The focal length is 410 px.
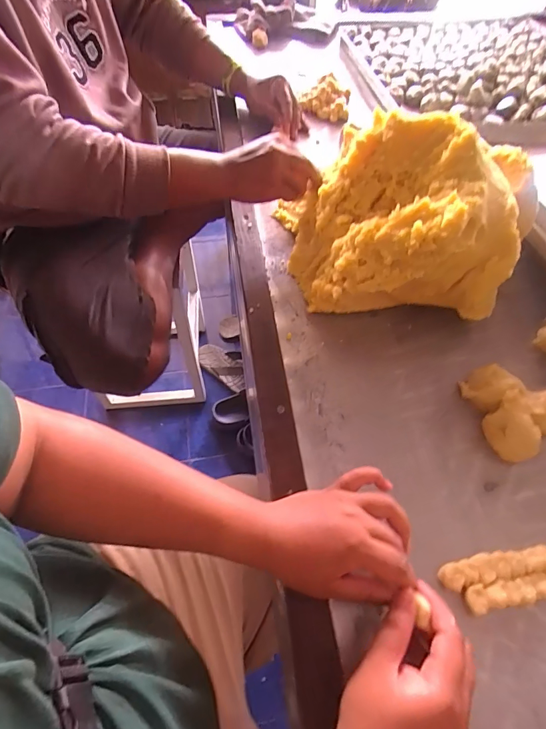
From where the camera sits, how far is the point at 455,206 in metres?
0.397

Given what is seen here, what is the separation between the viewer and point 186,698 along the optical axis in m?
0.293

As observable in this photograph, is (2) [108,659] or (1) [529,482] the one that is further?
(1) [529,482]

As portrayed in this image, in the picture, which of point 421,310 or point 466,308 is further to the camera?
point 421,310

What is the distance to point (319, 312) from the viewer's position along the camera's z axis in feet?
1.790

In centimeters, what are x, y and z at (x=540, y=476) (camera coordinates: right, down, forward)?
(28.8, 12.0, 44.1)

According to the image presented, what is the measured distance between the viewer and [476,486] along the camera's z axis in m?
0.437

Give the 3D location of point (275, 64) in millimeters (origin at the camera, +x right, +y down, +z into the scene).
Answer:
(7, -700, 955)

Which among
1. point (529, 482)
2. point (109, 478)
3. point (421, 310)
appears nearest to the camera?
point (109, 478)

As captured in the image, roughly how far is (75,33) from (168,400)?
33.43 inches

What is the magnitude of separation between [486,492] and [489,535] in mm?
44

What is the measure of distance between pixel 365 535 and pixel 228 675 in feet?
0.756

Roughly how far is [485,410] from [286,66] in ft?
3.044

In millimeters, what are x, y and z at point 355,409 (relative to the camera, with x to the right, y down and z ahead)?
(96, 52, 474)

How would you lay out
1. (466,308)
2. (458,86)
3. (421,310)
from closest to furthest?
(466,308)
(421,310)
(458,86)

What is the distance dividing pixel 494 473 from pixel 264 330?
1.011 feet

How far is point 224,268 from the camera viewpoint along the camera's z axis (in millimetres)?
1469

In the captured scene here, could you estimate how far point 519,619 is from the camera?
36.8cm

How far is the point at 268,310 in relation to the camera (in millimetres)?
544

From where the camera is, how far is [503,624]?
36.5cm

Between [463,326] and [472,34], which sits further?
[472,34]

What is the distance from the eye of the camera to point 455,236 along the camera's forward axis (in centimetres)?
40.4

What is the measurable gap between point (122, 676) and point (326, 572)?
0.160m
